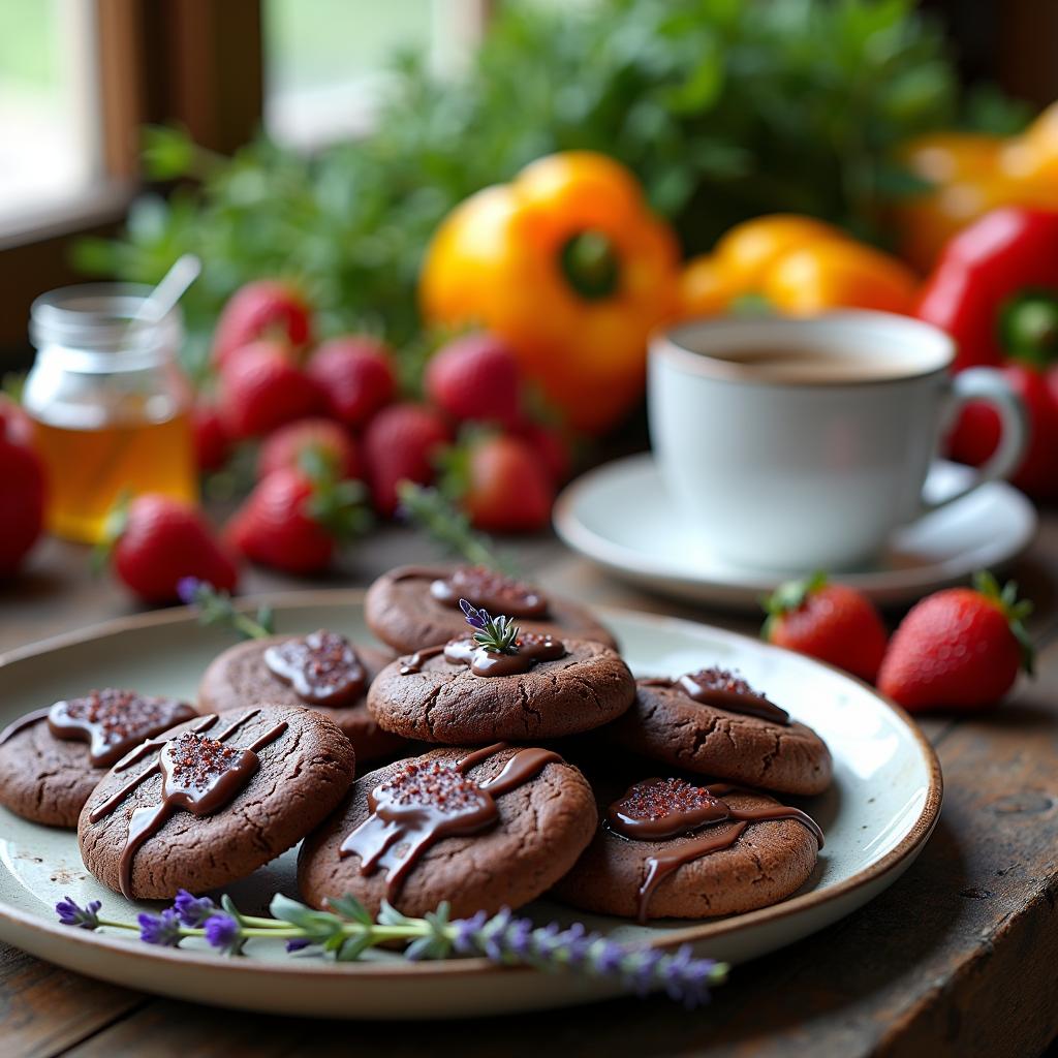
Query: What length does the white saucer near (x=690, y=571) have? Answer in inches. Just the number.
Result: 5.7
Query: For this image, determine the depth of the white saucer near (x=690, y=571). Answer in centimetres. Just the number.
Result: 67.8
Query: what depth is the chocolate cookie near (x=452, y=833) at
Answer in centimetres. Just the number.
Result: 48.8
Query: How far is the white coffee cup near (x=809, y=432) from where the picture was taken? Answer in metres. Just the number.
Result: 0.679
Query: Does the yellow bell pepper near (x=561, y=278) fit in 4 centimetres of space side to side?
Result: no
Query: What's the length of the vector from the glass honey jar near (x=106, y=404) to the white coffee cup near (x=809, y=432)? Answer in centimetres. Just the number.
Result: 22.0
